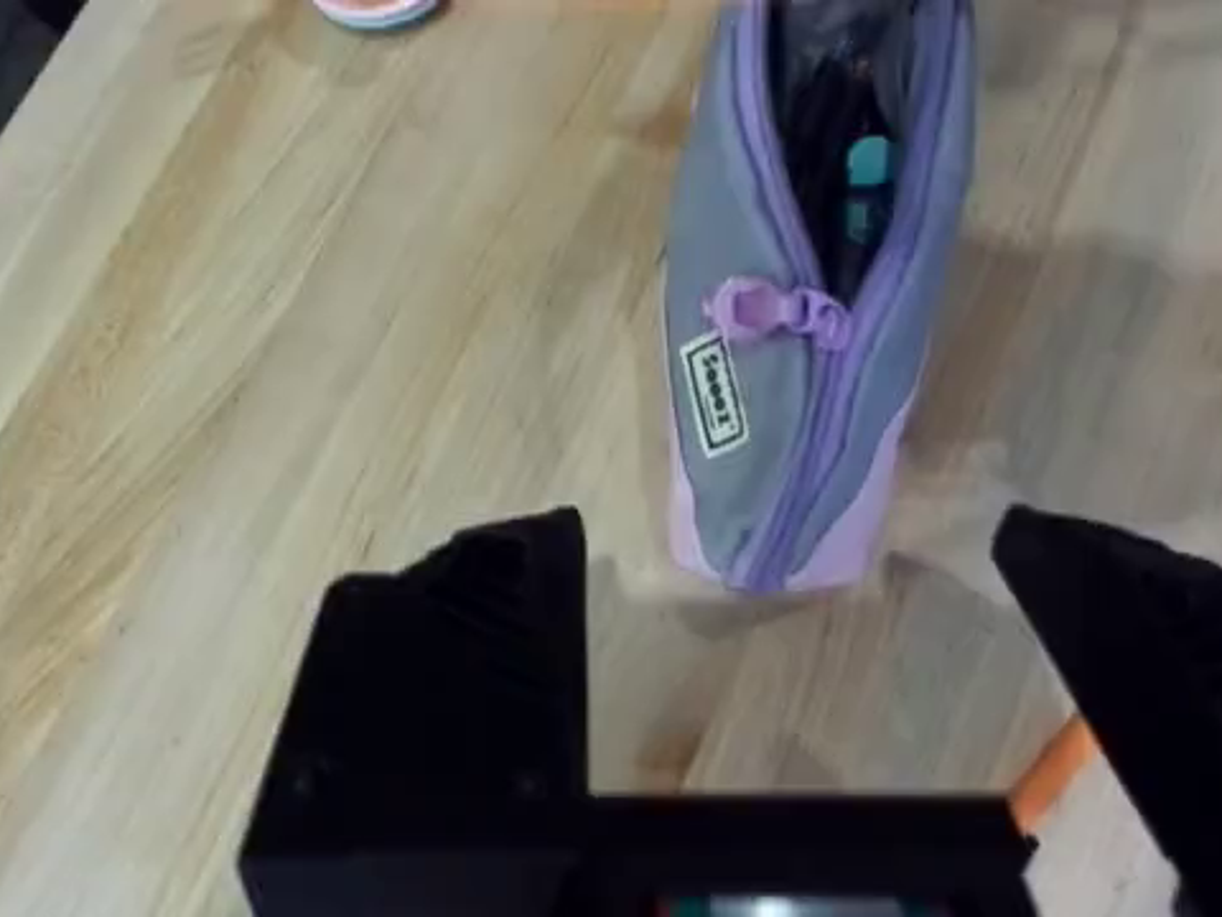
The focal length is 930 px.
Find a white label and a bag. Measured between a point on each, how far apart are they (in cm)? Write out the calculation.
White label: at (709, 370), depth ≈ 30.1 cm
Bag: at (805, 253), depth ≈ 26.4 cm
Offset in the image plane ≈ 3.7 cm
Depth offset = 30.1 - 26.4 = 3.7 cm
Total distance = sqrt(offset in the image plane^2 + depth offset^2) = sqrt(3.7^2 + 3.7^2) = 5.2 cm
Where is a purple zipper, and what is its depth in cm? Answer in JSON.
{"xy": [759, 571], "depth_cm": 28.6}
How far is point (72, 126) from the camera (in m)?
0.43
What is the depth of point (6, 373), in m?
0.40
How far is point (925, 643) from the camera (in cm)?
32.5
